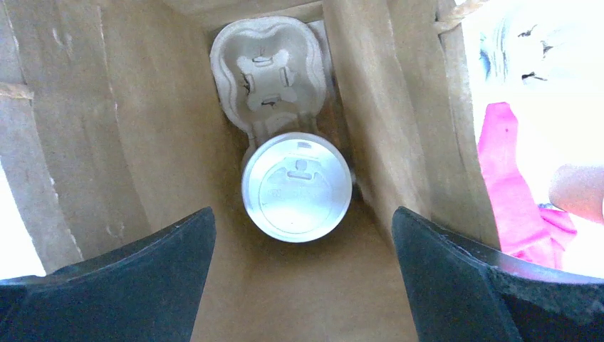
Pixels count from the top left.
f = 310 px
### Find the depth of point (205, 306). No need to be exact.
18 centimetres

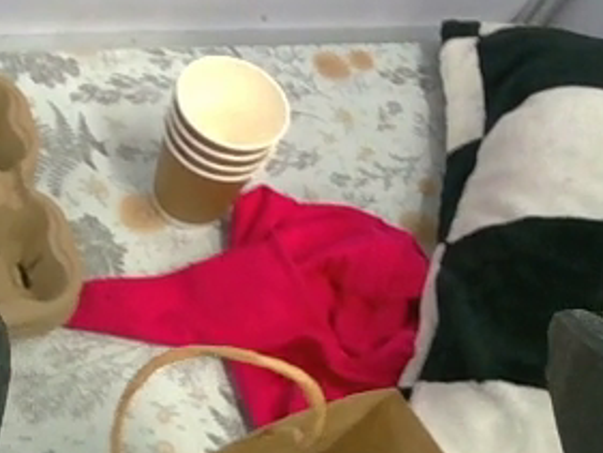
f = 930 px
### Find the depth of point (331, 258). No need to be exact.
74 centimetres

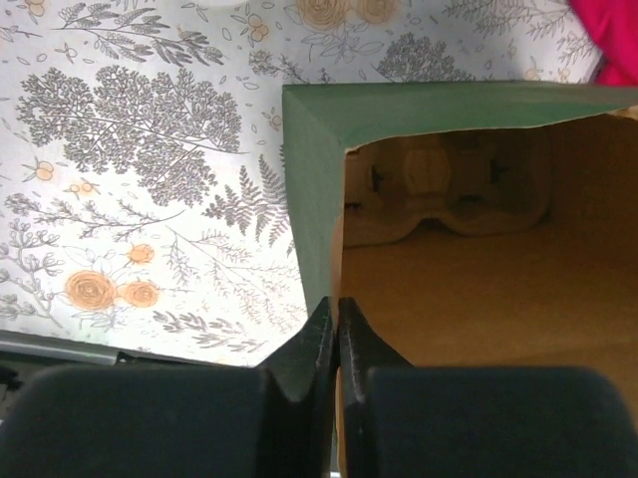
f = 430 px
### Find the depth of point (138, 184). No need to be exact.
35 centimetres

